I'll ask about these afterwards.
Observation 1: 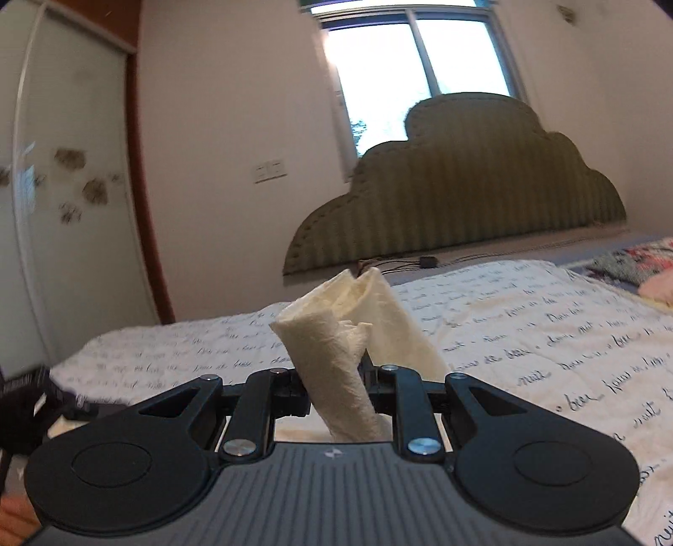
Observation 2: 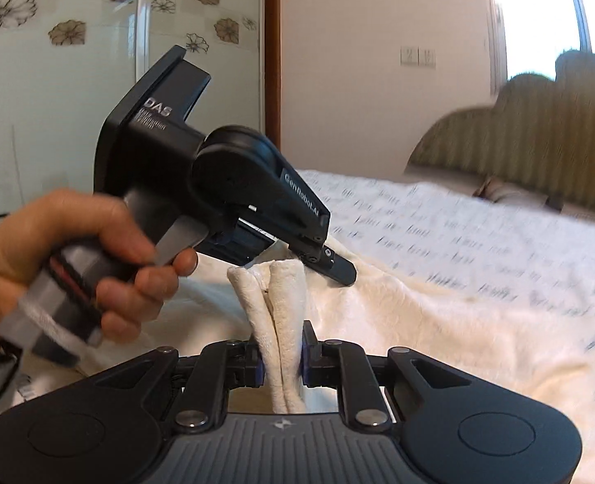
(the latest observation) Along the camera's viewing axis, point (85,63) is 0.66 metres out.
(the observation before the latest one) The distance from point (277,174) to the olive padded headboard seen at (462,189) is 0.90 metres.
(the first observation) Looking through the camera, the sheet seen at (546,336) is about 0.36 metres away.
